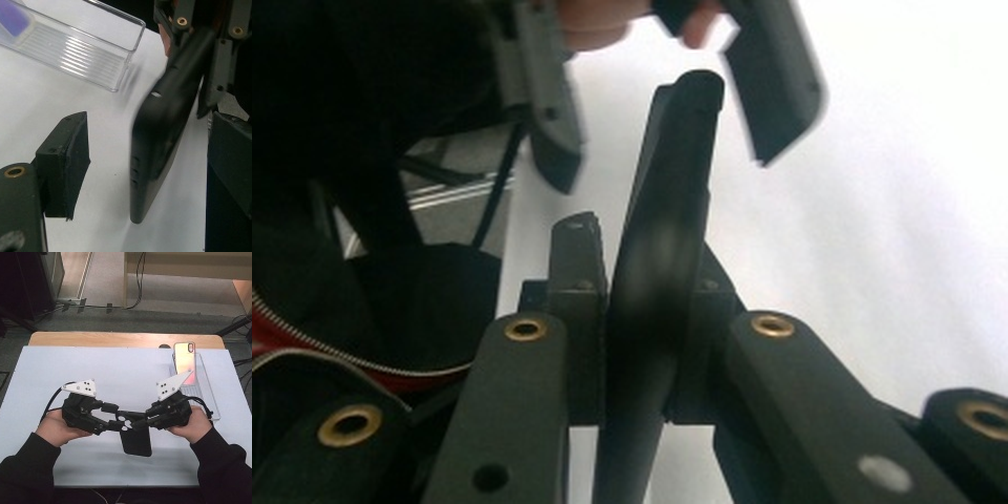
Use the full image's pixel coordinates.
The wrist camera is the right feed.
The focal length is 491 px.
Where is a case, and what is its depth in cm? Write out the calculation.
Position in the image: (653, 333)
Edge pixels: (612, 295), (688, 311)
Span in pixels = √((688 - 612)² + (311 - 295)²) = 78 px
Physical span ≈ 1.2 cm
Distance from the camera = focal length · physical span / span in pixels = 491 · 1.2 / 78 = 7.6 cm
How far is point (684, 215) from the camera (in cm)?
7.8
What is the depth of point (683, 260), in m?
0.076
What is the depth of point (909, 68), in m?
0.329
